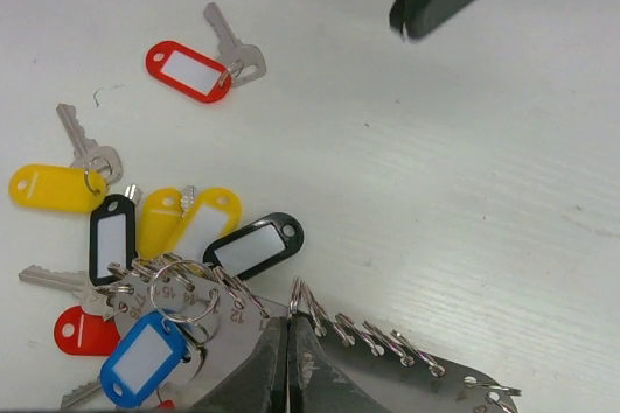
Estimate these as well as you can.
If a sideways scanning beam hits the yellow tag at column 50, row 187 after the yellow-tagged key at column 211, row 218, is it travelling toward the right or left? left
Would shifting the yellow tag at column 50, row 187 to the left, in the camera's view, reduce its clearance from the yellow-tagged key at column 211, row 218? no
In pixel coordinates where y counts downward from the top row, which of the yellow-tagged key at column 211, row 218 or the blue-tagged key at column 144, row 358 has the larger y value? the blue-tagged key
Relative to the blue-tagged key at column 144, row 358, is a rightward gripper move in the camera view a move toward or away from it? away from
